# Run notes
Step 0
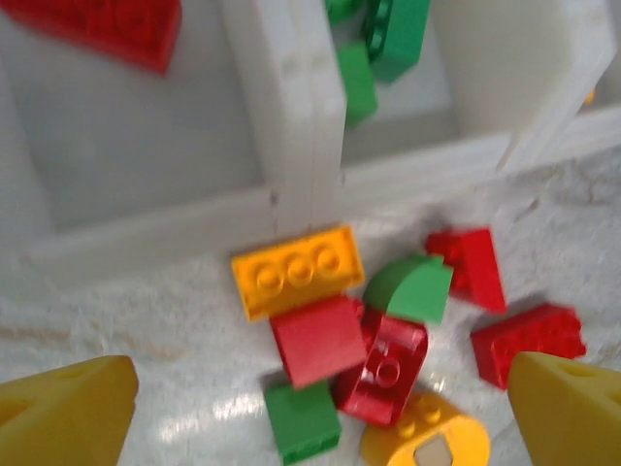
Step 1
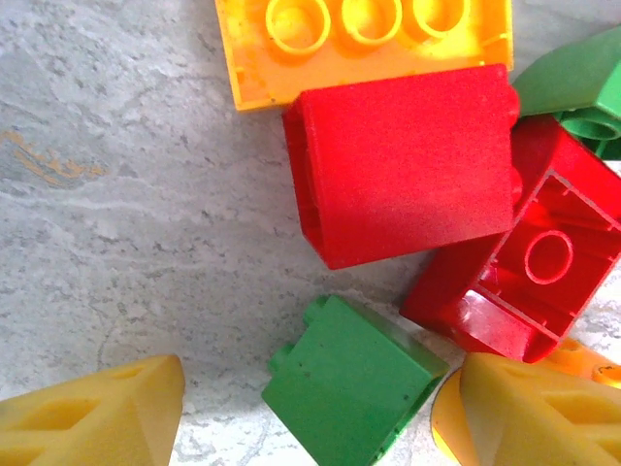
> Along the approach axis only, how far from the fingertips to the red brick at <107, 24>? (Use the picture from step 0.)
4 inches
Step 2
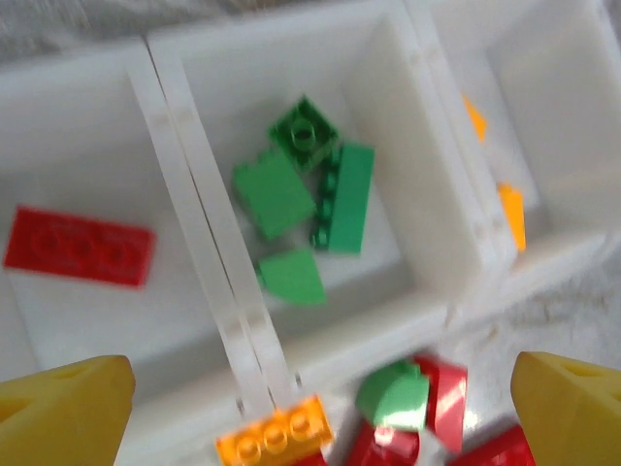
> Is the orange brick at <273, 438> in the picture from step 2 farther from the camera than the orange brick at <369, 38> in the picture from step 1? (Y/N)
Y
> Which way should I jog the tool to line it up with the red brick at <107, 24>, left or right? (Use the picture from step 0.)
left
